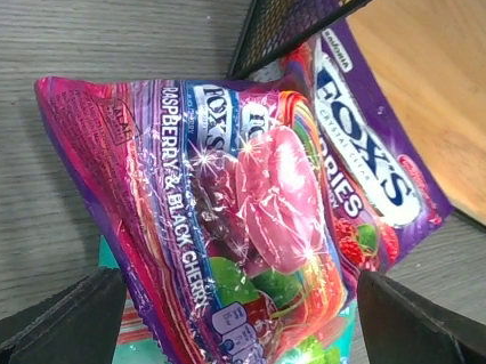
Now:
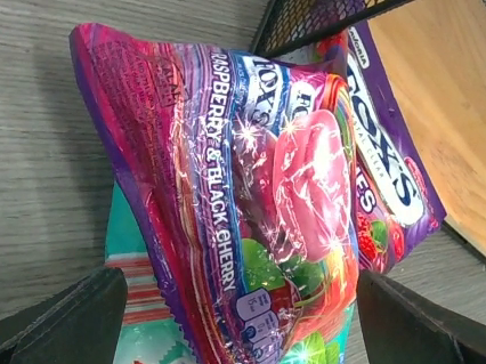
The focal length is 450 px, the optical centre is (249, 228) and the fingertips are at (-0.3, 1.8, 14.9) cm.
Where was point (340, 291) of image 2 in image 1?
[322, 299]
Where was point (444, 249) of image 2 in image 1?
[465, 239]
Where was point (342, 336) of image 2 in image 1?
[345, 339]
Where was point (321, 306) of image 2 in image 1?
[302, 315]
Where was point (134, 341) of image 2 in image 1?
[128, 359]
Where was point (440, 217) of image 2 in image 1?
[446, 211]
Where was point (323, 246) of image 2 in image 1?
[297, 257]
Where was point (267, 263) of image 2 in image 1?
[239, 278]
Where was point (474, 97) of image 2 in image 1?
[482, 80]
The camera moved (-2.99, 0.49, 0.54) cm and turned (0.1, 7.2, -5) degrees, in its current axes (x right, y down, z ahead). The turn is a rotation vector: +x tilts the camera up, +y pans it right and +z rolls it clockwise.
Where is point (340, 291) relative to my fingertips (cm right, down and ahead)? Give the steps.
In image 1: (322, 299)
Lens distortion: small
Corrected for the turn = (322, 299) rotated by (-0.1, -7.2, 5) degrees = (259, 303)
Disparity in x = 259 - 340 = -81 px
Pixels from centre = 259 - 249 = 10 px
Depth = (focal length * move right - pixels from centre * move ahead) / disparity = (450 * (-2.99) - 10 * 0.54) / (-81) = (-1345.5 - 5.4) / (-81) = -1350.9 / (-81) = 16.7 cm
Right of the camera = (x - centre x) * depth / focal length = (340 - 249) * 16.7 / 450 = 3.4 cm
Down from the camera = (y - centre y) * depth / focal length = (291 - 228) * 16.7 / 450 = 2.3 cm
Offset = (right, down, depth) - fingertips = (3.4, 2.3, 16.7) - (-0.3, 1.8, 14.9) = (3.7, 0.5, 1.8) cm
Is that point where the fingertips would close? maybe
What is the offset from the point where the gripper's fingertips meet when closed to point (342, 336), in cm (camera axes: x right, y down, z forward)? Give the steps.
In image 1: (345, 339)
Lens distortion: small
Corrected for the turn = (345, 339) rotated by (-0.1, -7.2, 5) degrees = (277, 343)
Disparity in x = 277 - 342 = -65 px
Pixels from centre = 277 - 249 = 28 px
Depth = (focal length * move right - pixels from centre * move ahead) / disparity = (450 * (-2.99) - 28 * 0.54) / (-65) = (-1345.5 - 15.12) / (-65) = -1360.62 / (-65) = 20.9 cm
Right of the camera = (x - centre x) * depth / focal length = (342 - 249) * 20.9 / 450 = 4.3 cm
Down from the camera = (y - centre y) * depth / focal length = (336 - 228) * 20.9 / 450 = 5.0 cm
Offset = (right, down, depth) - fingertips = (4.3, 5.0, 20.9) - (-0.3, 1.8, 14.9) = (4.6, 3.2, 6.0) cm
Is that point where the fingertips would close? no
